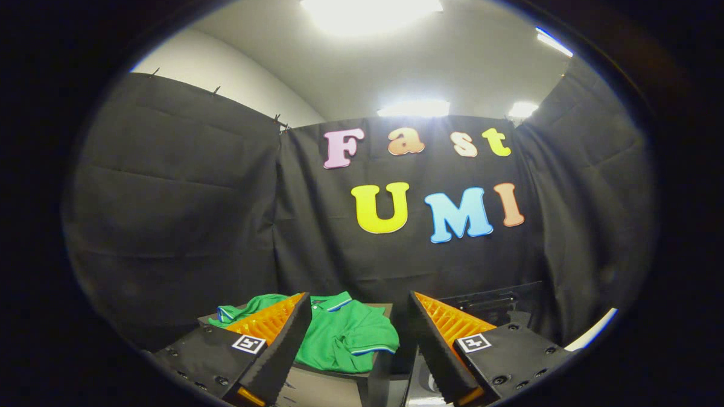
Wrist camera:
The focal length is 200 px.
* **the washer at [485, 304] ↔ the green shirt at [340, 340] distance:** 37 cm
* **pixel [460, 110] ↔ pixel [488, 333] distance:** 340 cm
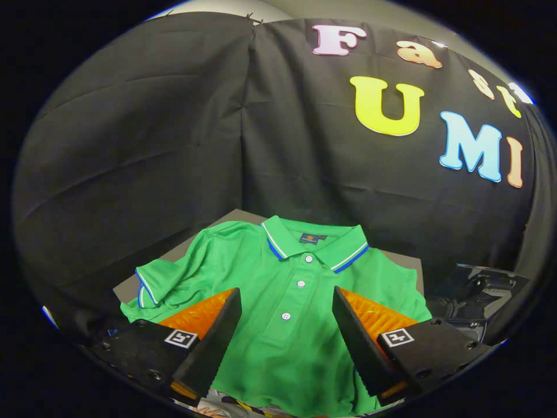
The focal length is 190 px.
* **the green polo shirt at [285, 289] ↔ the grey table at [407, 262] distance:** 21 cm
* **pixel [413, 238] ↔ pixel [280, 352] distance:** 85 cm
